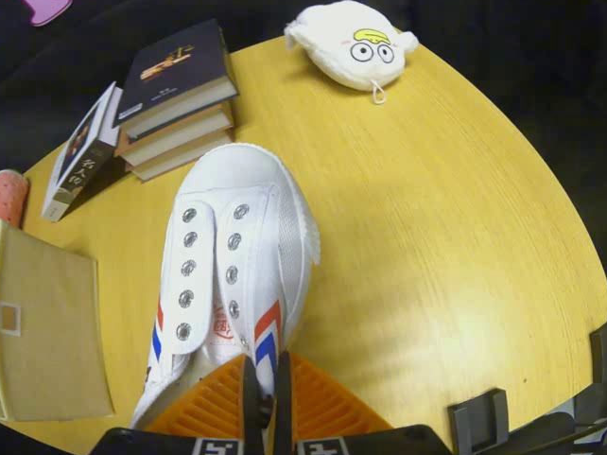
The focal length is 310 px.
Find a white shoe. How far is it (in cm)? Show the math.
Position in the image: (244, 246)
Opposite edges: (161, 280), (301, 306)
Apparent size = √((301 - 161)² + (306 - 280)²) = 142 px
Real size ≈ 7.2 cm
Distance from the camera = focal length · real size / apparent size = 310 · 7.2 / 142 = 15.7 cm
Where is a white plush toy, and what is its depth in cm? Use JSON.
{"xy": [357, 47], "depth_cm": 32.0}
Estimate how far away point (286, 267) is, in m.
0.15
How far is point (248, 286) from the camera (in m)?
0.14
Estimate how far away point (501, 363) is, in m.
0.21
